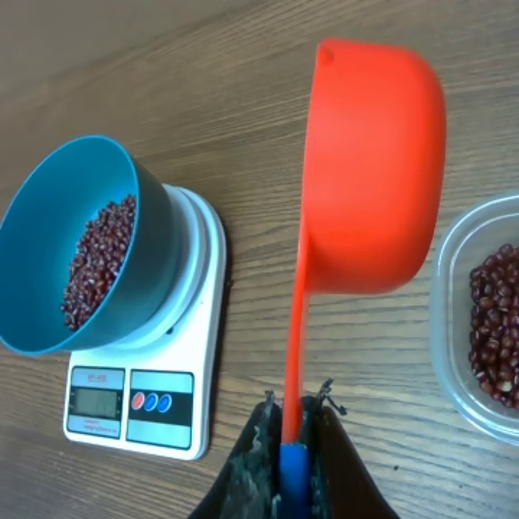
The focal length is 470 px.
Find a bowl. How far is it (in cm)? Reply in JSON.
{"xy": [85, 178], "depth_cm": 39.5}
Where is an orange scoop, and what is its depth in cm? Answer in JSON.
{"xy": [376, 110], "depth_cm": 9.8}
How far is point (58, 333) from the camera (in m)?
0.37
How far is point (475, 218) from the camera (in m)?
0.23
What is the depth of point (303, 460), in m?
0.07
